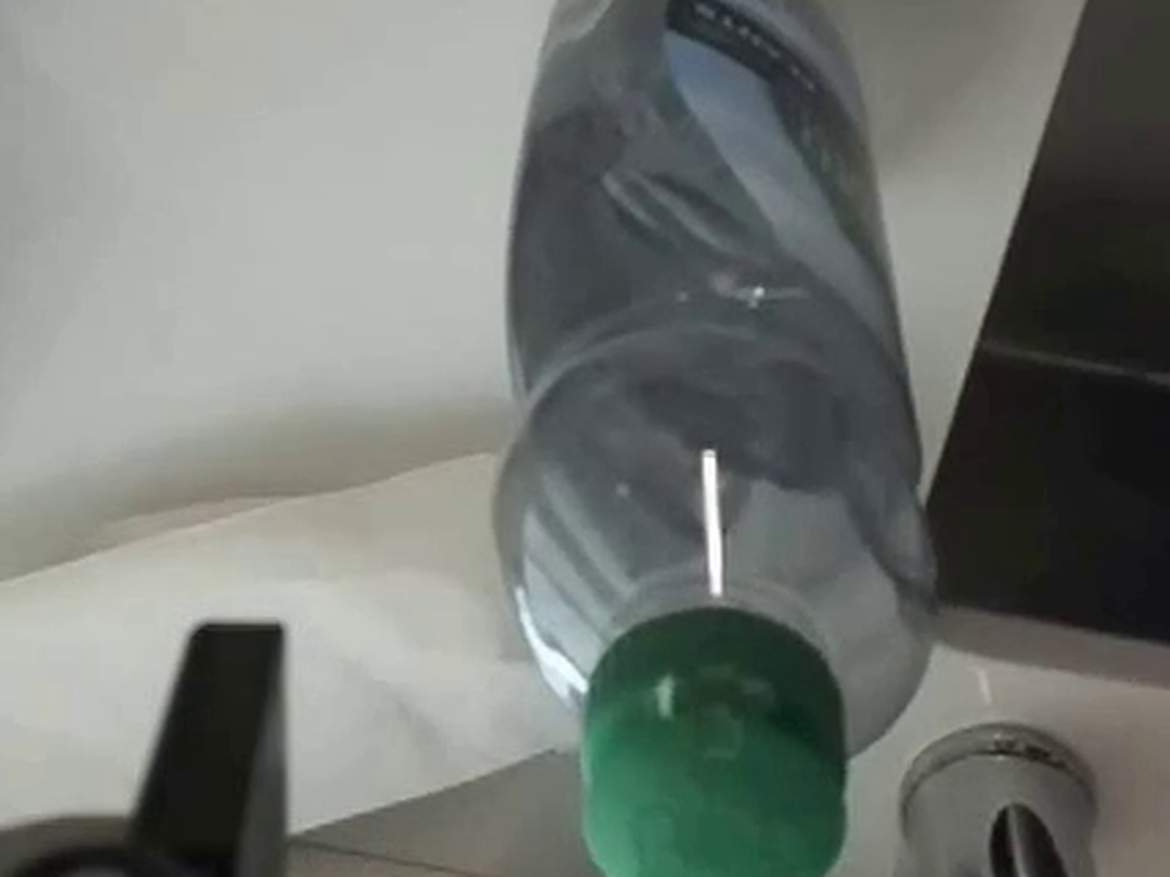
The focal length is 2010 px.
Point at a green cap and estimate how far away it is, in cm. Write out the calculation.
Position in the image: (716, 700)
Edge pixels: (582, 764), (842, 764)
Apparent span = 842 - 582 = 260 px
Real span: about 2.7 cm
Distance = focal length * real span / apparent span = 2010 * 2.7 / 260 = 20.9 cm
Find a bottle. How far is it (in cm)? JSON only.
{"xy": [705, 502], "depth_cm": 23.8}
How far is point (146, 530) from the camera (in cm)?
46.3
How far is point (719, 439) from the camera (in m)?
0.246
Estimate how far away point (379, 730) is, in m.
0.453
